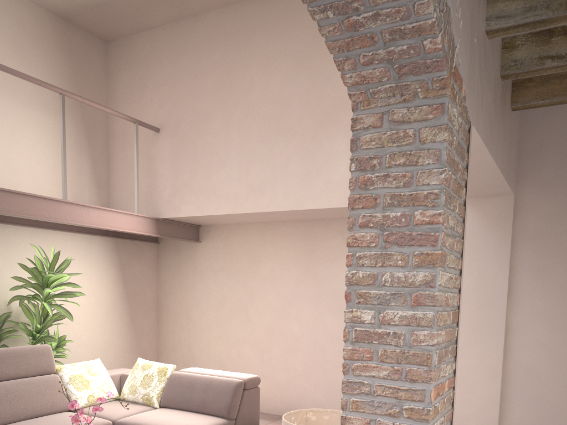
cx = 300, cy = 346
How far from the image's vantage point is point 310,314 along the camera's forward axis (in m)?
5.60

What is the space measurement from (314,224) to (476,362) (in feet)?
7.90

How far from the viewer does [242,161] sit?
16.6 ft

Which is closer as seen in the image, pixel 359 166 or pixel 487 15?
pixel 359 166

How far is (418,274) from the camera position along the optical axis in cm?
198

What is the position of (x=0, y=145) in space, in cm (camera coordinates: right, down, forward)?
(-289, -194, 483)

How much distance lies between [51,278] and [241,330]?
2220 mm

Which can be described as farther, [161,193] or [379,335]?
[161,193]

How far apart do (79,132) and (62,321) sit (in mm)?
2116

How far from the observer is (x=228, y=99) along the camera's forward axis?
507 cm

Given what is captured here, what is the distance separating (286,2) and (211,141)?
4.72 feet

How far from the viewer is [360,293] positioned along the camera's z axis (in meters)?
2.10

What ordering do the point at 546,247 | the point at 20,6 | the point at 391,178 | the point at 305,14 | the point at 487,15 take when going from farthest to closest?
the point at 20,6, the point at 305,14, the point at 546,247, the point at 487,15, the point at 391,178

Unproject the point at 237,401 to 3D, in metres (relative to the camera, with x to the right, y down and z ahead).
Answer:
(-0.53, 0.47, 4.27)

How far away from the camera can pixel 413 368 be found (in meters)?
2.02

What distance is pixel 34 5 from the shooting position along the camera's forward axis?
5022 mm

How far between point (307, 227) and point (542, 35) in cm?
311

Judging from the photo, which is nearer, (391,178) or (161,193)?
(391,178)

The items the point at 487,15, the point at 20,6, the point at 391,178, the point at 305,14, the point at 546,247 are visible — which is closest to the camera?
the point at 391,178

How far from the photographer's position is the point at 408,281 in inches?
78.7

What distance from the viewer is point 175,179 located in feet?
18.0

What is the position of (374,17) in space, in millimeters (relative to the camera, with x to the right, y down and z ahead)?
(247, -1094, 1670)

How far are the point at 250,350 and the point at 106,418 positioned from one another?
2.20 m
